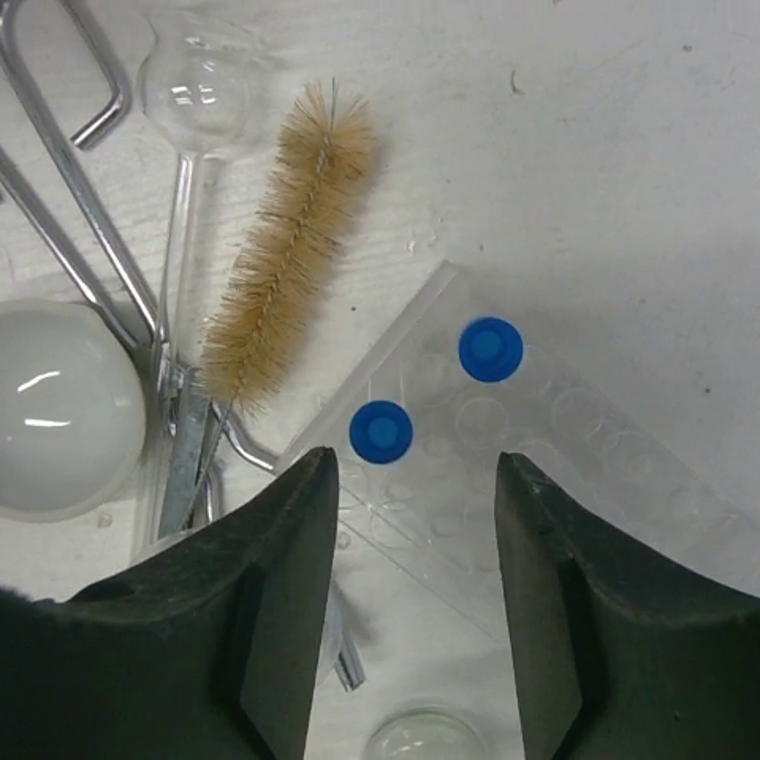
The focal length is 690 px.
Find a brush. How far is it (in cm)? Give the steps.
Position in the image: (323, 146)
Edges: (212, 454), (343, 106)
Apparent span = sqrt((343 - 212)^2 + (454 - 106)^2) = 372 px
Physical span: about 11.7 cm
Distance from the camera = focal length * physical span / apparent span = 690 * 11.7 / 372 = 21.7 cm
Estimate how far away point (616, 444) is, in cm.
22.7
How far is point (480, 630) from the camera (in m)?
0.235
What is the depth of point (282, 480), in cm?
12.2
